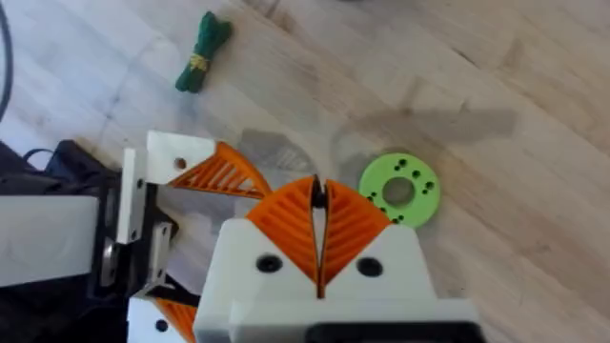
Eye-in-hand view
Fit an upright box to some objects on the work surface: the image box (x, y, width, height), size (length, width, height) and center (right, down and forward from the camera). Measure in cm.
green string bundle: [175, 11, 58, 82], [9.4, 3.1, 2.6], [-12.0, -13.9, 41.6] cm

